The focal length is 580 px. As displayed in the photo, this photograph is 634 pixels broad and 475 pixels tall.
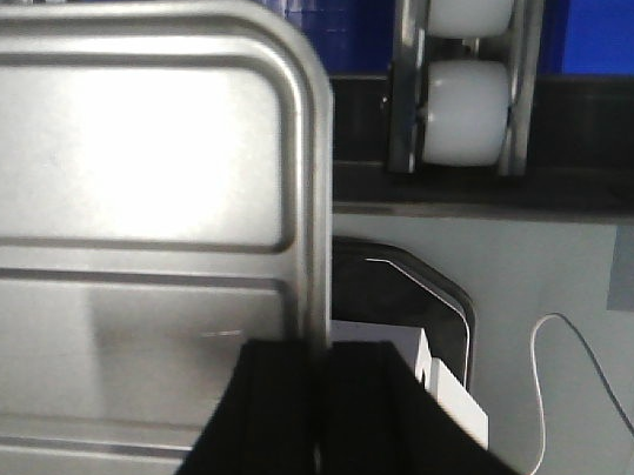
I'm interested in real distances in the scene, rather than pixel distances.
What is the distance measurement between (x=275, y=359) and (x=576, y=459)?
97.5 centimetres

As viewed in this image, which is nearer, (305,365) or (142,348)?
(305,365)

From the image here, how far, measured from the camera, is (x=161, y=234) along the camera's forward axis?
124mm

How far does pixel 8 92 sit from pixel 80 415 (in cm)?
7.9

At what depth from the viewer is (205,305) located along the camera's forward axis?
0.425 ft

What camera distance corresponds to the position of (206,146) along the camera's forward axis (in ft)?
0.393

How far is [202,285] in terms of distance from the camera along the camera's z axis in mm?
128

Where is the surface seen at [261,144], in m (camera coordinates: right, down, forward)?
(-0.011, -0.019, 0.119)

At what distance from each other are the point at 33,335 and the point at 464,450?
10.8 cm

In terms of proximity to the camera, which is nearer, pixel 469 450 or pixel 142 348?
pixel 469 450

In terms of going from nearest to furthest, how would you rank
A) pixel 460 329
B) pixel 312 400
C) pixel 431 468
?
pixel 431 468 < pixel 312 400 < pixel 460 329

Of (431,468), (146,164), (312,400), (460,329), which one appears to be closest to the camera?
(431,468)

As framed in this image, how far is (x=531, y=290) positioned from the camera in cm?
90.0

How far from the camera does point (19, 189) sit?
12.7cm

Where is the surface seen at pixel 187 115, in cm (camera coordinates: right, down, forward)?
(-2.7, -2.5, 11.9)

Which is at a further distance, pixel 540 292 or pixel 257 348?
pixel 540 292

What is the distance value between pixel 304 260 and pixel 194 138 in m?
0.034

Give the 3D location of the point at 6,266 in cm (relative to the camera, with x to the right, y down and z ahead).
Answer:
(-7.2, 0.7, 13.5)

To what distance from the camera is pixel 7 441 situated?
151 mm

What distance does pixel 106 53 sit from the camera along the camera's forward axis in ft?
0.383

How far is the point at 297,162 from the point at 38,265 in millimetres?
65

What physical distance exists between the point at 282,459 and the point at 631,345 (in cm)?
96.6

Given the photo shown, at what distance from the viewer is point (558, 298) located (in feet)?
2.967
